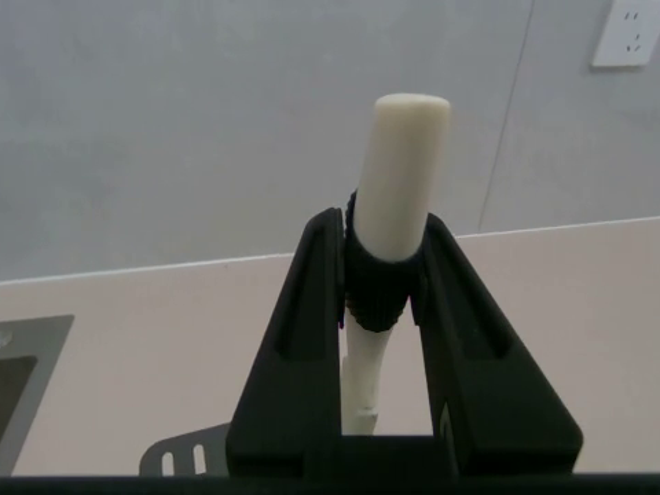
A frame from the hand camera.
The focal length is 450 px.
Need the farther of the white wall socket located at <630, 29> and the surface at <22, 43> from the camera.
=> white wall socket located at <630, 29>
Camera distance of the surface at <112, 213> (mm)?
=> 532
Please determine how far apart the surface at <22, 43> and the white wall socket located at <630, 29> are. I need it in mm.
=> 623
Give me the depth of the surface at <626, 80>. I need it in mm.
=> 525
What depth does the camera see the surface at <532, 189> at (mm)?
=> 602
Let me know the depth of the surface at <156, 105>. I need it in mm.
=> 469
